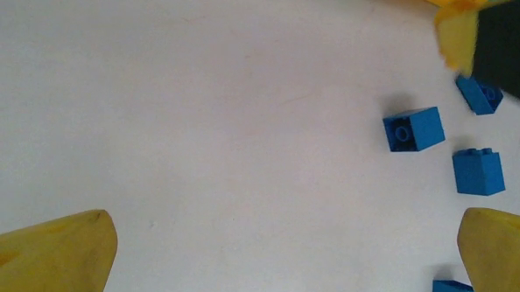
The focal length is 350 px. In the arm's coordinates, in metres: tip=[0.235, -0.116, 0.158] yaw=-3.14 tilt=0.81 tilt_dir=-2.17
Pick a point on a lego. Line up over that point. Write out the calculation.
Lego: at (413, 130)
Going straight down, the gripper lands at: (169, 194)
Gap right in the picture ~ 0.189 m
Gap up in the picture ~ 0.045 m
Picture right, in the arm's axes = (cos(yaw), sin(yaw)) = (cos(-3.14), sin(-3.14)) = (-1.000, -0.002)
Picture up, in the arm's axes = (-sin(yaw), cos(yaw)) = (0.002, -1.000)
Move = gap right * picture right + gap up * picture up = 0.189 * (-1.000, -0.002) + 0.045 * (0.002, -1.000) = (-0.189, -0.045) m
New position = tip + move = (0.235, -0.116) + (-0.189, -0.045) = (0.046, -0.161) m
Distance to move = sqrt((-0.189)**2 + (-0.045)**2) = 0.194 m
Already lined up (within 0.02 m)? 0.194 >= 0.02, so no
